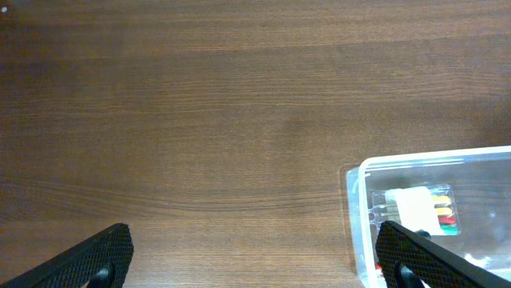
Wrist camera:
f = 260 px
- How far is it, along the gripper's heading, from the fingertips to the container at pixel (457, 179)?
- 25.7cm
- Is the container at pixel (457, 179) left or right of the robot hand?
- Right
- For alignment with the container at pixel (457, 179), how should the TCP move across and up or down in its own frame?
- 30.5cm to the right, then 14.7cm down
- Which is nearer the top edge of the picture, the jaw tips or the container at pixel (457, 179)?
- The container at pixel (457, 179)
